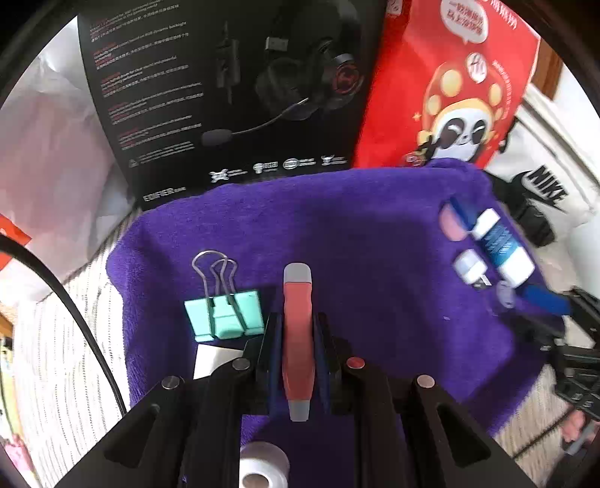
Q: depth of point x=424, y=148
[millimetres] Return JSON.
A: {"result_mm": 178}
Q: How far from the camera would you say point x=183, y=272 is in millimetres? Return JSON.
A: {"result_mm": 136}
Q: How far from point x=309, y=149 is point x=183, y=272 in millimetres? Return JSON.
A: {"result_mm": 141}
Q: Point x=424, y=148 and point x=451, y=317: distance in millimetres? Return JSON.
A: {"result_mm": 155}
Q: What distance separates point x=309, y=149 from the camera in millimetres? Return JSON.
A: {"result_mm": 182}
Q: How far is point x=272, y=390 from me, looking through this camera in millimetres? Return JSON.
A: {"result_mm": 72}
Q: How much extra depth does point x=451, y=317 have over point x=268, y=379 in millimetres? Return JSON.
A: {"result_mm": 66}
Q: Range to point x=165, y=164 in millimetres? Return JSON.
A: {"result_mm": 147}
